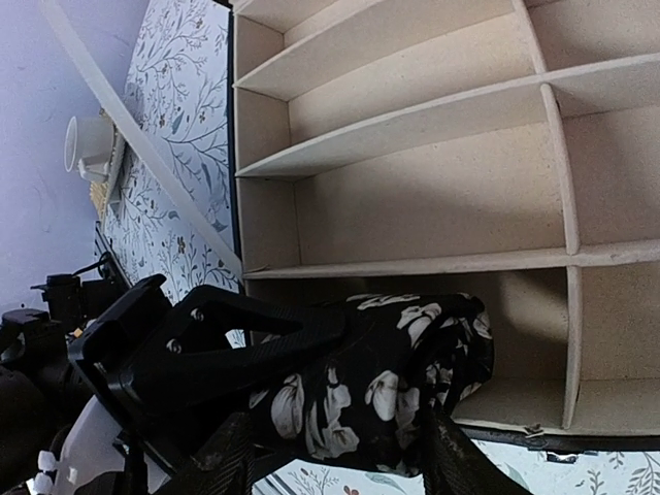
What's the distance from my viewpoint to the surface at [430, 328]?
0.098 m

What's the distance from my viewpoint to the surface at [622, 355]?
0.110 m

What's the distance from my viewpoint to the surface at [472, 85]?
0.150 m

